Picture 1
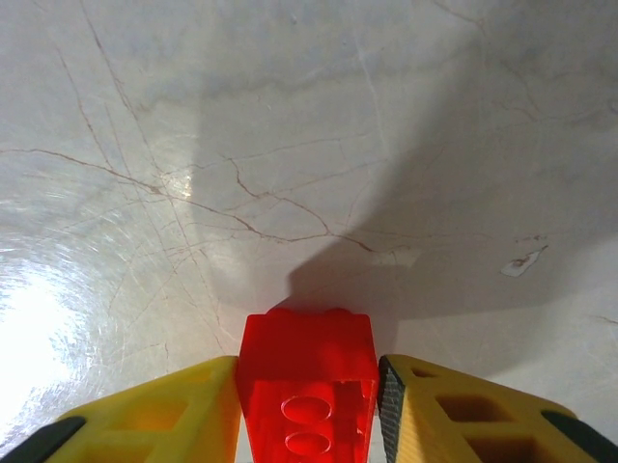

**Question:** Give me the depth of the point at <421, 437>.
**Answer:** Somewhere near 6.2 centimeters.

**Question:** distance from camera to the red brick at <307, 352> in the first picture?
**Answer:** 8.7 centimeters from the camera.

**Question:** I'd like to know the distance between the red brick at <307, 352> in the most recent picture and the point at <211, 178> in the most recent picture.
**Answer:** About 4.5 centimeters.

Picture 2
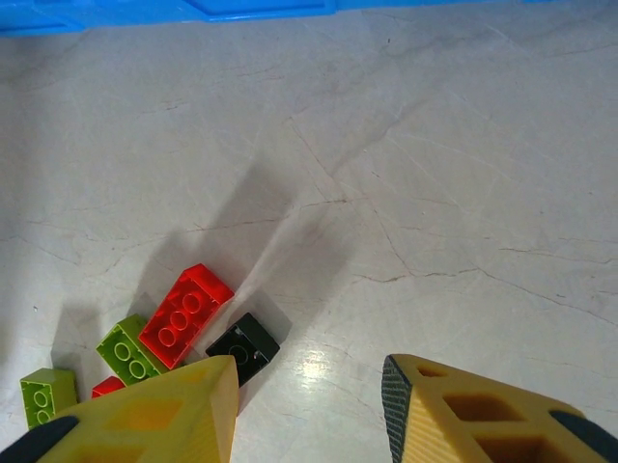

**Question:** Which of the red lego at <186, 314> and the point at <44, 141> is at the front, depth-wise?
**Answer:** Looks like the red lego at <186, 314>.

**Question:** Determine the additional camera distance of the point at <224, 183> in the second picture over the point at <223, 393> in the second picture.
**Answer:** The gap is 16.1 centimeters.

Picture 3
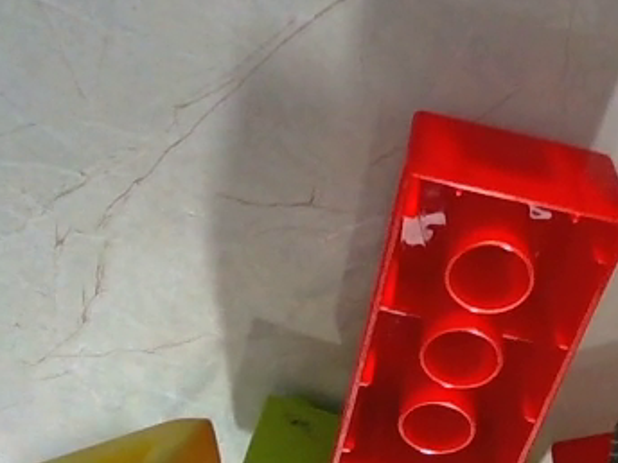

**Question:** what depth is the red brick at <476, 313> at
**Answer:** Estimated at 10.3 centimeters.

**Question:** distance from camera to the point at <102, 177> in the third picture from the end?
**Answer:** Estimated at 8.3 centimeters.

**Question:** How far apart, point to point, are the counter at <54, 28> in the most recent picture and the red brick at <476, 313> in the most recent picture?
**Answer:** roughly 7.9 centimeters

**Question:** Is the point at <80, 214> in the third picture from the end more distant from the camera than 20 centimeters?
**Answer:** No

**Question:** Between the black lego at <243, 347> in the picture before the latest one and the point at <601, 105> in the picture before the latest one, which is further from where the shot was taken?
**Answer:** The black lego at <243, 347> in the picture before the latest one is deeper.

